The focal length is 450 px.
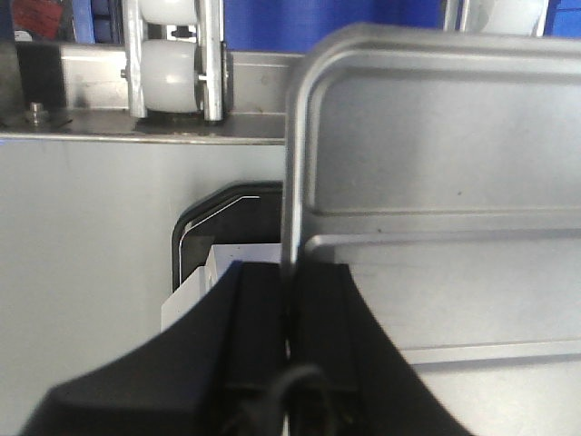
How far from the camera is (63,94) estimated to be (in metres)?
0.225

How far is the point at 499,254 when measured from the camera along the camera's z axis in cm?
13.5

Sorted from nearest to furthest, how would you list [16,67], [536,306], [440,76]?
[440,76] → [536,306] → [16,67]

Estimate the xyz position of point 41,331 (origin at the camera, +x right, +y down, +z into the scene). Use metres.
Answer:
(-0.512, 0.287, 0.972)

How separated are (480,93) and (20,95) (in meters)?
0.204

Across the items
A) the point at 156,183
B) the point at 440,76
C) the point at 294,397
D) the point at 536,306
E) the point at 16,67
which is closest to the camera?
the point at 294,397

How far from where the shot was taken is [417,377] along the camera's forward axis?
0.075 meters

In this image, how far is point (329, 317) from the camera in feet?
0.302

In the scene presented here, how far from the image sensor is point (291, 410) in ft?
0.255

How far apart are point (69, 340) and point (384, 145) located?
1.044 meters

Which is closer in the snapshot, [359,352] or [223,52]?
[359,352]

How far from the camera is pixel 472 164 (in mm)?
123

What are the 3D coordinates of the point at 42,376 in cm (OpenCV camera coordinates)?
(-51.6, 38.7, 98.3)

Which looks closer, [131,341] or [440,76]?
[440,76]

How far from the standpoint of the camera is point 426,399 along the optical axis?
6.9 cm

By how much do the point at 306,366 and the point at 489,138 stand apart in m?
0.082

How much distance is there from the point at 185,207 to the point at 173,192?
1.63 inches

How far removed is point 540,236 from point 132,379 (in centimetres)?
12.3

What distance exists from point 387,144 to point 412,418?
70 mm

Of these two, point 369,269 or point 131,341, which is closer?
point 369,269

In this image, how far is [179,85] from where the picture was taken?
21.0 cm

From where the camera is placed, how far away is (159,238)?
0.970m

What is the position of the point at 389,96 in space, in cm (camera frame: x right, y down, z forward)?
(2.7, -2.5, 11.2)
